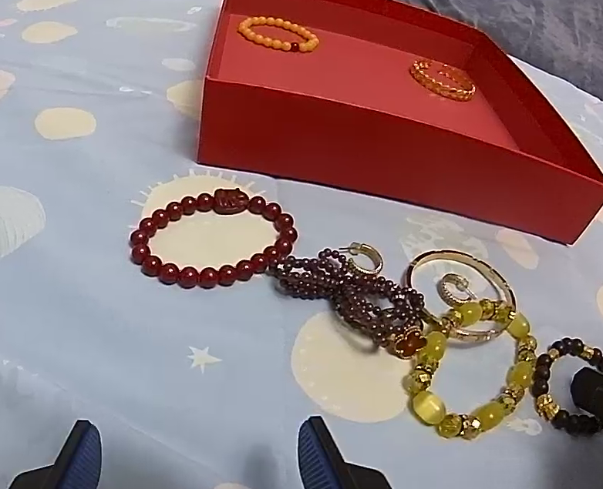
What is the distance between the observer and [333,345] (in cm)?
17.8

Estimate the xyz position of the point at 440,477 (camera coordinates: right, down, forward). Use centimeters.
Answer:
(5.4, 8.0, 15.1)

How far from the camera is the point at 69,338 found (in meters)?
0.149

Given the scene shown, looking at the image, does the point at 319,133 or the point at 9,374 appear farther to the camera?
the point at 319,133

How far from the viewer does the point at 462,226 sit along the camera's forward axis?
0.832 feet

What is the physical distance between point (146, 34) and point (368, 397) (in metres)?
0.311

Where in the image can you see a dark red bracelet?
(154, 259)

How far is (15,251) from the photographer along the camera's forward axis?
16.6 cm

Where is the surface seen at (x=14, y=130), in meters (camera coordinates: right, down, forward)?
(-0.151, -0.067, 0.219)

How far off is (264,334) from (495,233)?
158mm

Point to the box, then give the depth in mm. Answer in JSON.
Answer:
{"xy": [351, 143], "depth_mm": 224}

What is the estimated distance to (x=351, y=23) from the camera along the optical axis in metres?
0.403

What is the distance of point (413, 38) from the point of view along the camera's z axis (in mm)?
414

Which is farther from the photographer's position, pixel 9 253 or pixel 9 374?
pixel 9 253

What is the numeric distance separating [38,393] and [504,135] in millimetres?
366

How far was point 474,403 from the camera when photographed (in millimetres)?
176

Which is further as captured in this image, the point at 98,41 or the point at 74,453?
the point at 98,41

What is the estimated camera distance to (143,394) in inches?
5.63

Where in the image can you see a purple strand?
(351, 297)
